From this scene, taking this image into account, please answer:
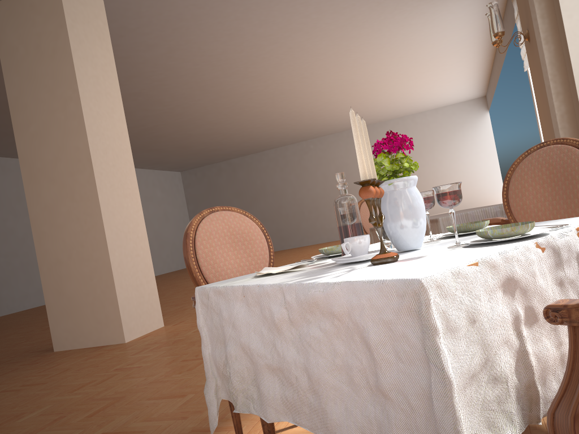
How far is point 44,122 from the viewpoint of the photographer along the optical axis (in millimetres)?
5000

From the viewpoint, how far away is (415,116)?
18.0m

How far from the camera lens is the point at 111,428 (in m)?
2.42

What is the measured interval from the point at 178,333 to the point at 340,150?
14929 mm

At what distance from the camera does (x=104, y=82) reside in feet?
17.2

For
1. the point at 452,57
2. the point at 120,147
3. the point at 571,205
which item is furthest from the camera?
the point at 452,57

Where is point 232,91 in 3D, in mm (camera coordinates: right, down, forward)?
(-1265, -2908, 11054)

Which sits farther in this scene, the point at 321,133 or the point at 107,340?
the point at 321,133

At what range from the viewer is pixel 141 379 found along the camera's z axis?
327cm

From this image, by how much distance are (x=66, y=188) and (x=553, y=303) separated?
4.96m

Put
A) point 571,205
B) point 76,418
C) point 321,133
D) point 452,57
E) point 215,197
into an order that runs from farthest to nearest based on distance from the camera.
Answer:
1. point 215,197
2. point 321,133
3. point 452,57
4. point 76,418
5. point 571,205

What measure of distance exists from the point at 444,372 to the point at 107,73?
5.38 metres

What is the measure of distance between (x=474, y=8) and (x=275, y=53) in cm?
359

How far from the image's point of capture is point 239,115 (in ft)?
43.8

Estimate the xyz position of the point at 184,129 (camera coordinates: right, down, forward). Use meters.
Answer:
(-2.90, -2.57, 13.77)

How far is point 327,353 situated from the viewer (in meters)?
0.94

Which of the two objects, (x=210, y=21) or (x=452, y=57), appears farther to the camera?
(x=452, y=57)

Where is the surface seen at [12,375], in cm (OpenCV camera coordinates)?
(-235, 129, 425)

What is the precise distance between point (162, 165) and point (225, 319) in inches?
719

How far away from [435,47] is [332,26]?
10.9ft

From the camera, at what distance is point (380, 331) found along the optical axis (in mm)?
821

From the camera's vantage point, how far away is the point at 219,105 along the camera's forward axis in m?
12.1
